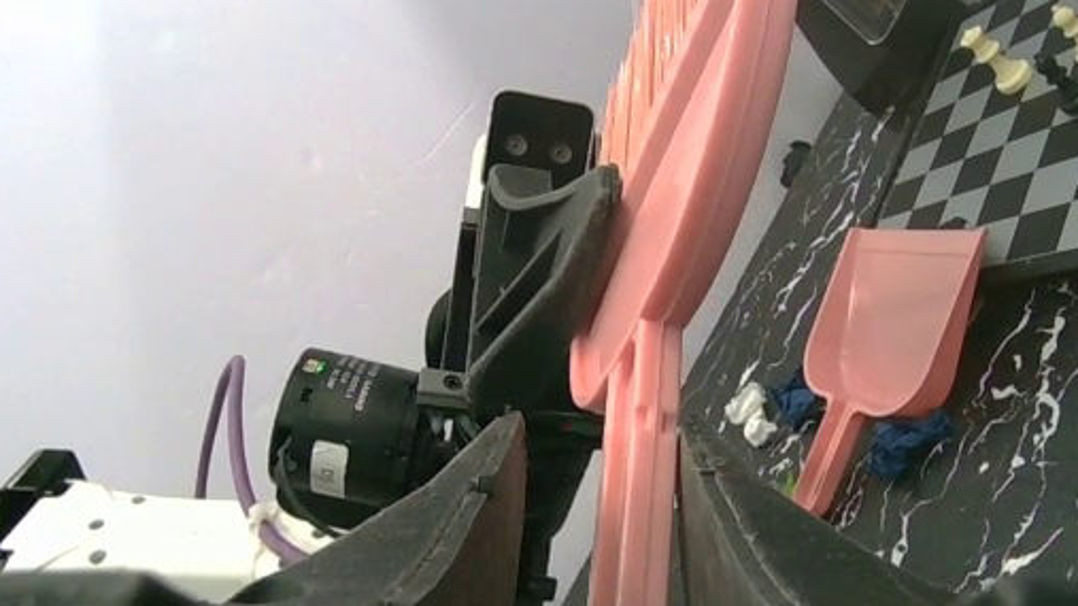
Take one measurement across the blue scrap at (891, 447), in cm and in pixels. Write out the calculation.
Real span ≈ 5.4 cm
Endpoints: (867, 467), (936, 411)
Apparent span = sqrt((936 - 867)^2 + (467 - 411)^2) = 89 px
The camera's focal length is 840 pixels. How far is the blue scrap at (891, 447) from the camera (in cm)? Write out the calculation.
Depth = focal length * real span / apparent span = 840 * 5.4 / 89 = 51.0 cm
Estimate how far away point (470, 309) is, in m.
0.278
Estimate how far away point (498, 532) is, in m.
0.112
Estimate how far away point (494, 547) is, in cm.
11.0
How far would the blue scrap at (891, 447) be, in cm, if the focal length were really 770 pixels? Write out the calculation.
Depth = focal length * real span / apparent span = 770 * 5.4 / 89 = 46.7 cm
